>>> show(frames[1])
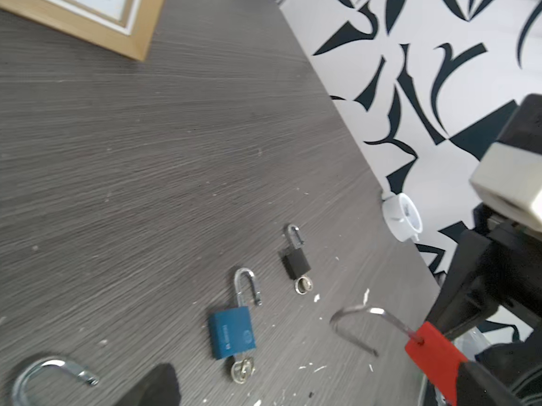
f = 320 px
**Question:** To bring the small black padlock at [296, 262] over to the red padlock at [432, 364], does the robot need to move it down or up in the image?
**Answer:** Down

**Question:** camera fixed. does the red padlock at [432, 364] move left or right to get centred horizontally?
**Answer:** Left

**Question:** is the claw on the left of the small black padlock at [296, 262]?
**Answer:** Nope

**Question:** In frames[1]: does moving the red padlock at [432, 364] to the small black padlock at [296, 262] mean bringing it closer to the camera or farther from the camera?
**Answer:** Farther

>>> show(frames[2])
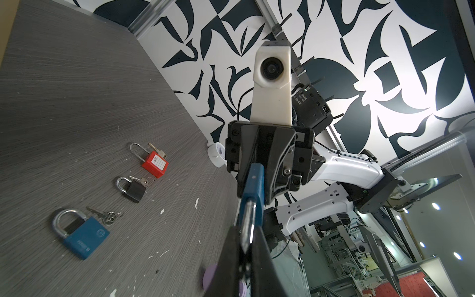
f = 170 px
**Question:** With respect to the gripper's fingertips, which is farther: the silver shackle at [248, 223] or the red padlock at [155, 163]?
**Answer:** The red padlock

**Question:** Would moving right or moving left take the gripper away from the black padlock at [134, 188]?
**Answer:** Right

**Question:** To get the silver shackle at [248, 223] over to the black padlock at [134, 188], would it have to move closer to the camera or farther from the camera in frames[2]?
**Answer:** Farther

